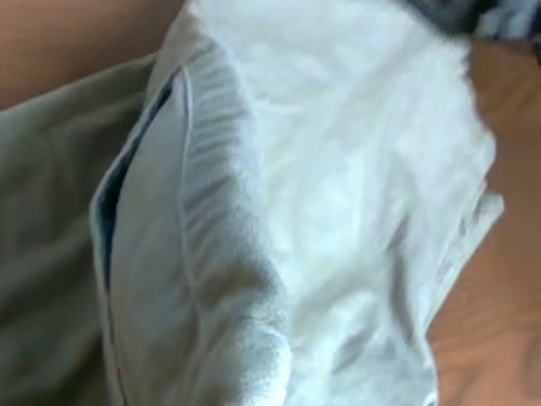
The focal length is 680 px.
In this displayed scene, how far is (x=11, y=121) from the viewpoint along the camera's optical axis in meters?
0.353

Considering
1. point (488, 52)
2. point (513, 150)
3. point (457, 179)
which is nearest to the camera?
point (457, 179)

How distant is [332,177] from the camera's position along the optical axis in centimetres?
45.4

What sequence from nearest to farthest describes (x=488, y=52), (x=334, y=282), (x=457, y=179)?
(x=334, y=282) < (x=457, y=179) < (x=488, y=52)

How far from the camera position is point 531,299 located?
55.9 centimetres

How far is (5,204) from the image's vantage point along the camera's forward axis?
1.092 ft

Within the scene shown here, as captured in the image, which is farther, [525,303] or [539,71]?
[539,71]

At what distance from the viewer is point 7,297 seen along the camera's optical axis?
0.313 m

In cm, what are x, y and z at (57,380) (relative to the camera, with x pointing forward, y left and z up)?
(30.7, 10.2, -8.4)

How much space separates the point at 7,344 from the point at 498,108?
0.511 m

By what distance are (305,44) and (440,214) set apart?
0.152 meters

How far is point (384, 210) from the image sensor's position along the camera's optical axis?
46.7 cm

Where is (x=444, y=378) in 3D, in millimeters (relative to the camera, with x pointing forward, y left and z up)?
(465, -118, -121)

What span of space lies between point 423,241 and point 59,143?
251 millimetres

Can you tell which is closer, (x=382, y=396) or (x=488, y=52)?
(x=382, y=396)

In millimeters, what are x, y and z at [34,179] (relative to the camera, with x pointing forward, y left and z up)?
(346, 124, 12)

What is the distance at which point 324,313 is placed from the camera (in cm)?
41.2

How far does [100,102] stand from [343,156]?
6.61 inches

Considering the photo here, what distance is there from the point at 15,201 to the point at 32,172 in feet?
0.063

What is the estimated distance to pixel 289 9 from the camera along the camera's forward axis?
0.470 meters

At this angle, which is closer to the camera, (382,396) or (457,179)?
(382,396)

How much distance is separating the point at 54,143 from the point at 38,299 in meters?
0.088

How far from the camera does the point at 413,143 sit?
502 millimetres
